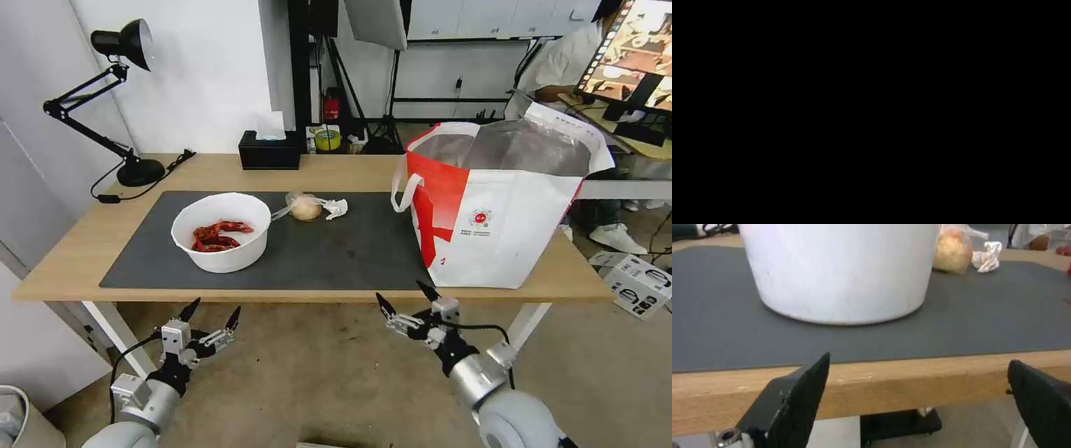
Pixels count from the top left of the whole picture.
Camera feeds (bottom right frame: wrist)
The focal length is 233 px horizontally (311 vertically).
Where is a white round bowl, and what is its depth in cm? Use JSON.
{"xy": [837, 252], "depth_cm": 17.4}
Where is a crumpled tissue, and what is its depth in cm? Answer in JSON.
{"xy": [987, 257], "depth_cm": 44.6}
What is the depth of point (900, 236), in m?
0.186
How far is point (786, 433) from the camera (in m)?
0.085
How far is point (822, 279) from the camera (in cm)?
18.4
